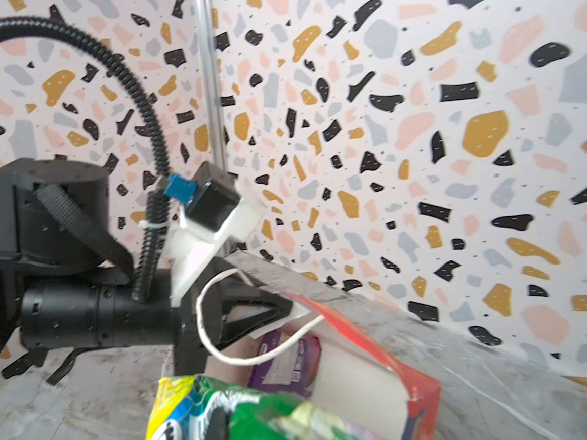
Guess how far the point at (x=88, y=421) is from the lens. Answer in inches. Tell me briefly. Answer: I'd say 18.2 inches.
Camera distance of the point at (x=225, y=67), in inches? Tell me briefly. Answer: The depth is 32.1 inches.
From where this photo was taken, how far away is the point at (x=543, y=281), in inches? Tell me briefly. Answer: It's roughly 23.0 inches from the lens.
